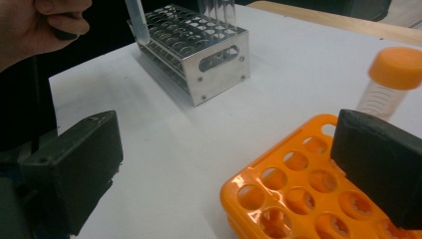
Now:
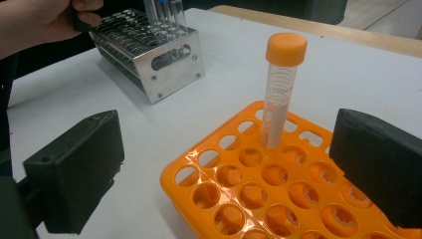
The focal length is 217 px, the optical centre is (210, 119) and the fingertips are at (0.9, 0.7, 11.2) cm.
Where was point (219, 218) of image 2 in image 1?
out of view
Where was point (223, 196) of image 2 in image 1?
[296, 226]
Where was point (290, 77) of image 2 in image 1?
[391, 98]
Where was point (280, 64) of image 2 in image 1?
[387, 84]
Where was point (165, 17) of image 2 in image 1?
[212, 15]
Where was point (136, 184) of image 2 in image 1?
[184, 193]
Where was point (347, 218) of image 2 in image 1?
out of view
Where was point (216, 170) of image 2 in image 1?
[284, 193]
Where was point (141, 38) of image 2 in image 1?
[188, 37]
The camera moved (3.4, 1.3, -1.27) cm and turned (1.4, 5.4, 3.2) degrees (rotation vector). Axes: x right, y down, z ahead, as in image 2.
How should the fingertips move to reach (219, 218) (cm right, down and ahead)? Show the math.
In image 1: out of view, so can't triangulate
Depth by eye ≈ 13.8 cm
Right of the camera = (x - centre x) * depth / focal length = (219 - 210) * 13.8 / 217 = 0.6 cm
Down from the camera = (y - centre y) * depth / focal length = (218 - 119) * 13.8 / 217 = 6.3 cm
From the fingertips = (right, down, depth) - fingertips = (0.6, 6.3, 13.8) - (0.9, 0.7, 11.2) = (-0.3, 5.6, 2.6) cm
Would closing now pinch that exact spot? no
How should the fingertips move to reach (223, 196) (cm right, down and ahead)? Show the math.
In image 1: (296, 226)
Lens distortion: small
Corrected for the turn = (296, 226) rotated by (-1.4, -5.4, -3.2) degrees = (280, 225)
Disparity in x = 280 - 223 = 57 px
Pixels from centre = 280 - 210 = 70 px
Depth = (focal length * move right - pixels from centre * move ahead) / disparity = (217 * 3.4 - 70 * (-1.27)) / 57 = (737.8 - (-88.9)) / 57 = 826.7 / 57 = 14.5 cm
Right of the camera = (x - centre x) * depth / focal length = (223 - 210) * 14.5 / 217 = 0.9 cm
Down from the camera = (y - centre y) * depth / focal length = (196 - 119) * 14.5 / 217 = 5.1 cm
From the fingertips = (right, down, depth) - fingertips = (0.9, 5.1, 14.5) - (0.9, 0.7, 11.2) = (0.0, 4.4, 3.3) cm
Would closing now pinch that exact spot? no
